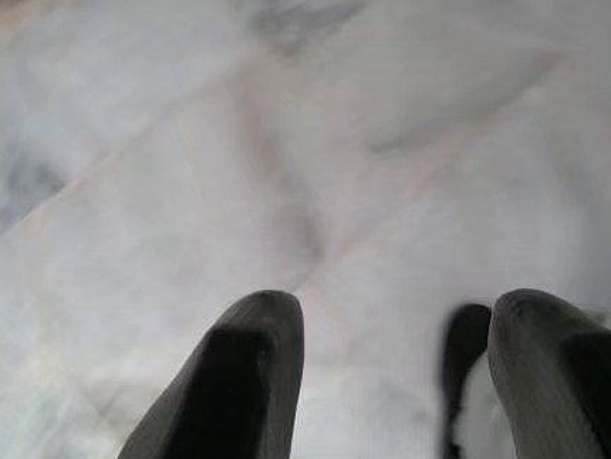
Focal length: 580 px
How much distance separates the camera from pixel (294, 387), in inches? roughly 3.8 in
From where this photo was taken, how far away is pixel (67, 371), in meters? roughly 0.728 m
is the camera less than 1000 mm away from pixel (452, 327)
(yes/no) yes
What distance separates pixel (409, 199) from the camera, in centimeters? roughly 67.0 cm
